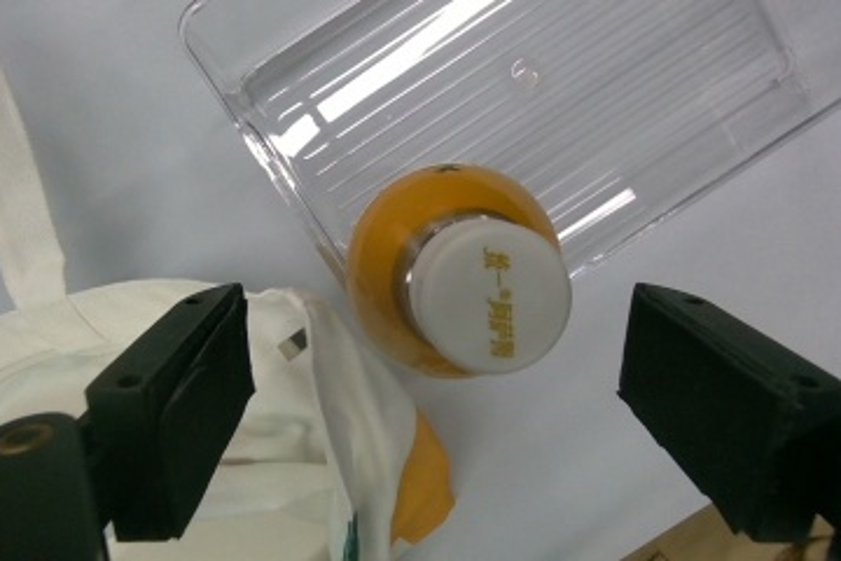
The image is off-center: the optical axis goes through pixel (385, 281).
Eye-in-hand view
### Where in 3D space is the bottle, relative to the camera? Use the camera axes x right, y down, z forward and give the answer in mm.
(14, 1, 96)

